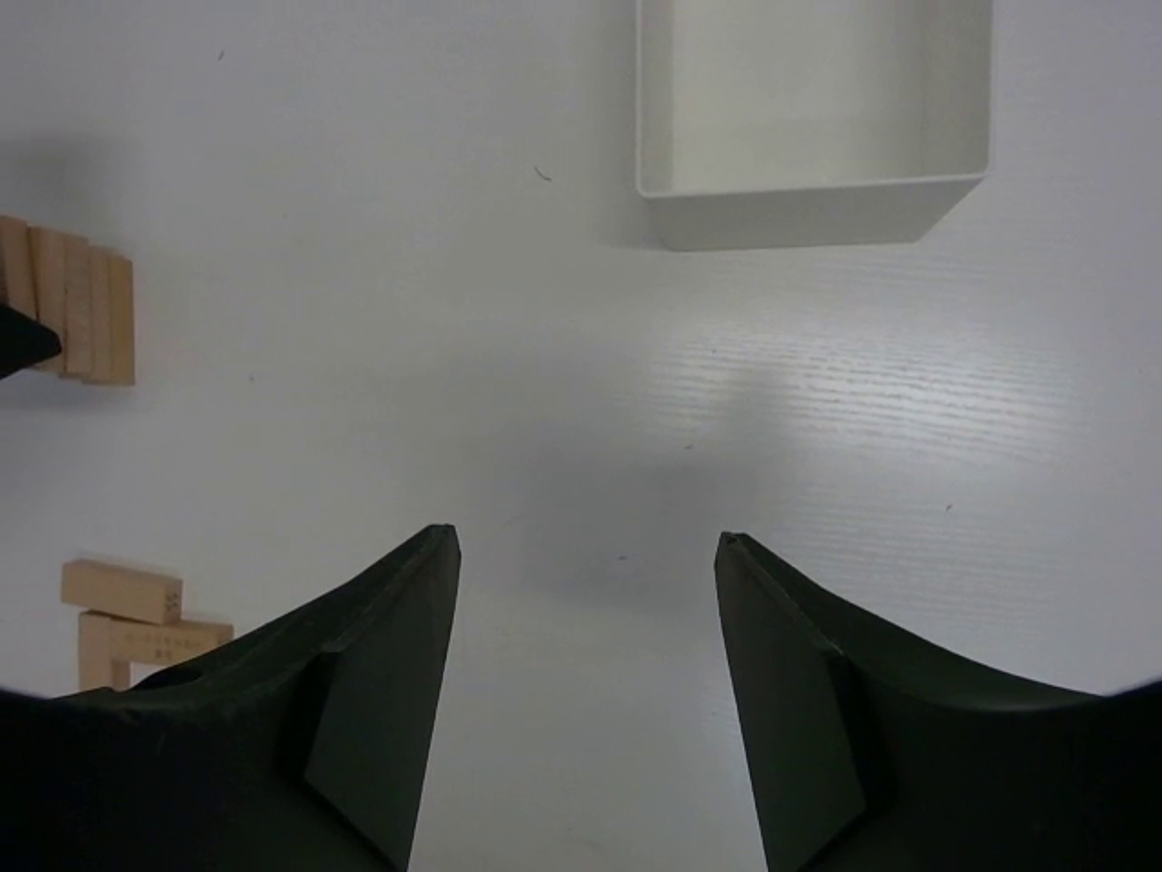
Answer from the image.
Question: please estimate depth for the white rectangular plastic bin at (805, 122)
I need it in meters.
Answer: I'd say 0.336 meters.

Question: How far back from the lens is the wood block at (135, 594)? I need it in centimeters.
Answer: Roughly 42.1 centimeters from the viewpoint.

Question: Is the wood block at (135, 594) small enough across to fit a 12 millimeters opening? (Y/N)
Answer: N

